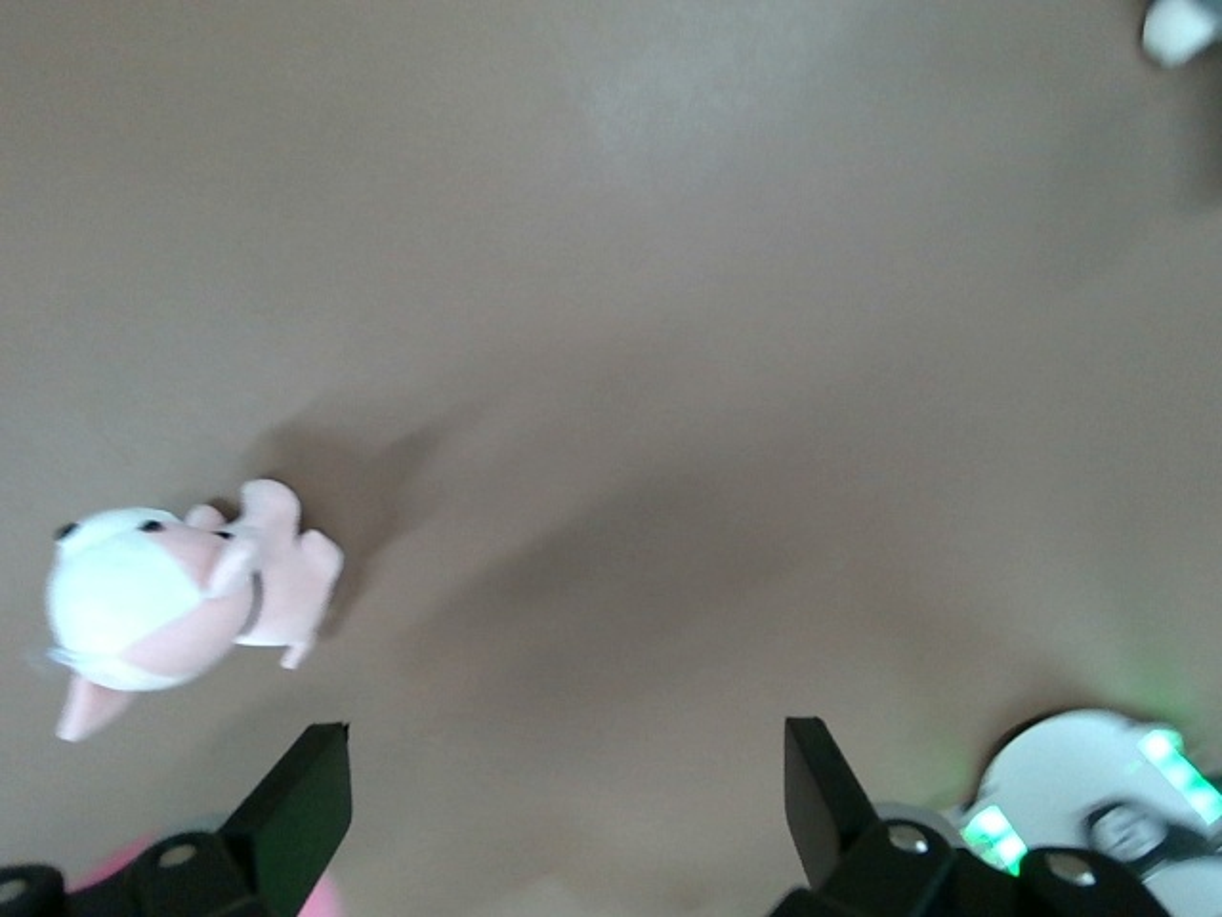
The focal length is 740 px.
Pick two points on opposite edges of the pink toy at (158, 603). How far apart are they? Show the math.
Actual size: about 18.2 cm
Edge pixels: (56, 638), (332, 545)
Size in the image = sqrt((332 - 56)^2 + (638 - 545)^2) = 291 px
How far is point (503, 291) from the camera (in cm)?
52.2
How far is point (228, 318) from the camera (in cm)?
52.4
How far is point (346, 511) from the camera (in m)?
0.57
